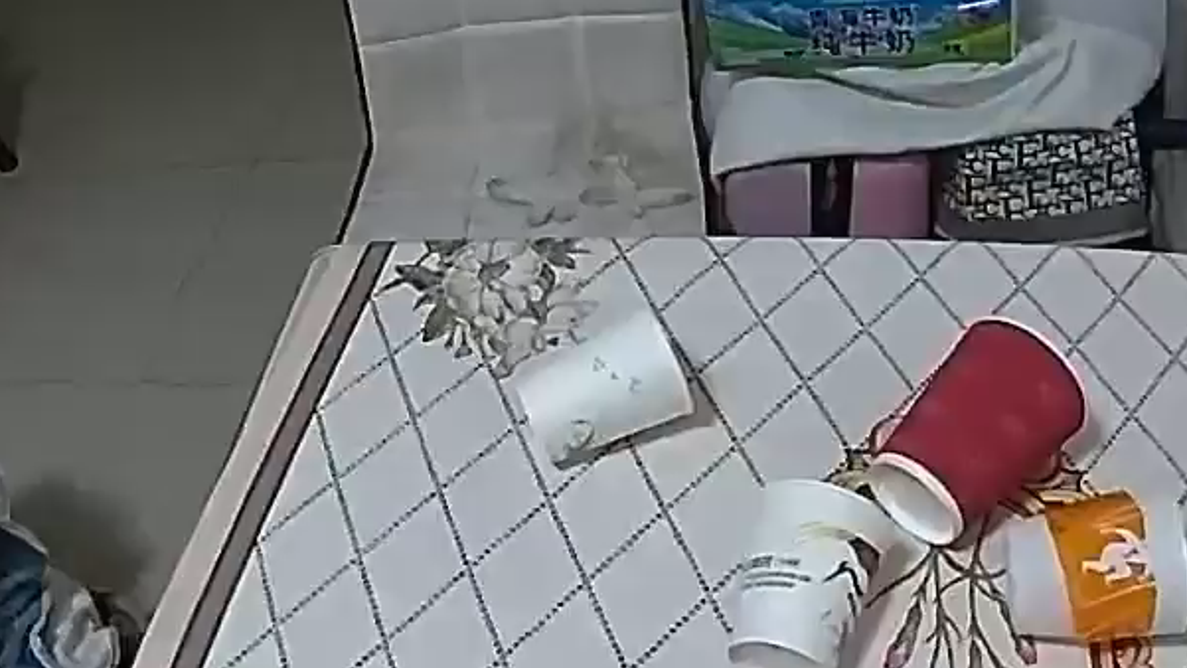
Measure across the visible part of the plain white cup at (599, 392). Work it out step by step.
Actual size ≈ 9.6 cm
Edges: (525, 428), (676, 355)
Size in pixels = √((676 − 525)² + (428 − 355)²) = 168 px
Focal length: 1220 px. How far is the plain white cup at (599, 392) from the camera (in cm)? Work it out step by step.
Depth = focal length × actual size ÷ size in pixels = 1220 × 9.6 ÷ 168 = 69.7 cm
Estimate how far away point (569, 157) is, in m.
1.41
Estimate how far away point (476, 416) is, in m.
0.76
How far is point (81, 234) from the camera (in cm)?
213.4
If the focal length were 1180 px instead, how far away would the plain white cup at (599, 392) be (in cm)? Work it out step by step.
Depth = focal length × actual size ÷ size in pixels = 1180 × 9.6 ÷ 168 = 67.4 cm
